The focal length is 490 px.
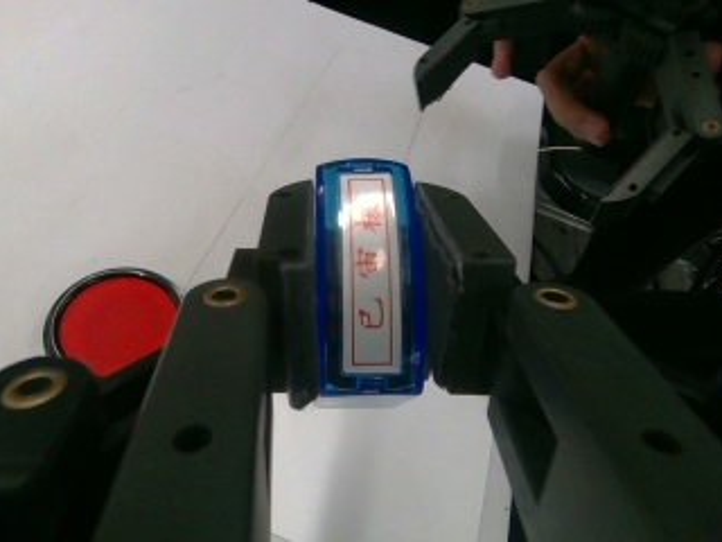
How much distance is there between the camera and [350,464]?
0.24 meters

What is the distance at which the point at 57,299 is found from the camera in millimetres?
233

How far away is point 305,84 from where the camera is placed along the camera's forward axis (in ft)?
1.33

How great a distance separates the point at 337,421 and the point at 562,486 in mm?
197

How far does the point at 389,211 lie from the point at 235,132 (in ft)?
0.91

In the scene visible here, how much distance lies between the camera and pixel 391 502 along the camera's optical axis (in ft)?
0.77

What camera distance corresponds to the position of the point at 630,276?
456mm

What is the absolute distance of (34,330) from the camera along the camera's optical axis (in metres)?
0.23

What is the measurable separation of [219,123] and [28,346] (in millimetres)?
201

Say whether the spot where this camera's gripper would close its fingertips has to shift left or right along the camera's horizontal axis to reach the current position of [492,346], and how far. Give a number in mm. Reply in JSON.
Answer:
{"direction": "right", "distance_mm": 26}

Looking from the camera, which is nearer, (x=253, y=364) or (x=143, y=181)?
(x=253, y=364)

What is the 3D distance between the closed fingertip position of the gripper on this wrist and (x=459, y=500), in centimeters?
18.8

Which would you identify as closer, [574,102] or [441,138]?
[574,102]

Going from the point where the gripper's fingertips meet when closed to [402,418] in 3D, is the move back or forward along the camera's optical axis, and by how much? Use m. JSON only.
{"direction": "forward", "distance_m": 0.154}

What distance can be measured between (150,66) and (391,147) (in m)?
0.20

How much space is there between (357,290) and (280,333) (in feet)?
0.07

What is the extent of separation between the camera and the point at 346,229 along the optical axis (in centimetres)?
10.5

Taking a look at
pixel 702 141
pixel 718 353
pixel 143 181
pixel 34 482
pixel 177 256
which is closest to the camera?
pixel 34 482

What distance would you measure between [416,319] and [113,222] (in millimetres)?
241

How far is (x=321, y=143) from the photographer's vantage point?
369 millimetres

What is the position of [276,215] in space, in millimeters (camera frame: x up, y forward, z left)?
(12, 102, 18)

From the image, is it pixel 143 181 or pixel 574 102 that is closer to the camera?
pixel 574 102

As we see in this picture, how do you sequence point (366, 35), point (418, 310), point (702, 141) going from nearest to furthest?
point (418, 310)
point (702, 141)
point (366, 35)

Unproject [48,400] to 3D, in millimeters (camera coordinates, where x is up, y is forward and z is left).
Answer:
(-16, 57, 38)

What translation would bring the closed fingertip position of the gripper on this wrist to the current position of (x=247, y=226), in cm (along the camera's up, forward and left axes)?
(2.3, 19.7, 7.0)

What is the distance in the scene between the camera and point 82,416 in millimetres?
58

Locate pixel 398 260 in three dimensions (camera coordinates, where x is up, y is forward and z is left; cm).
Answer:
(0.2, 10.4, -0.8)
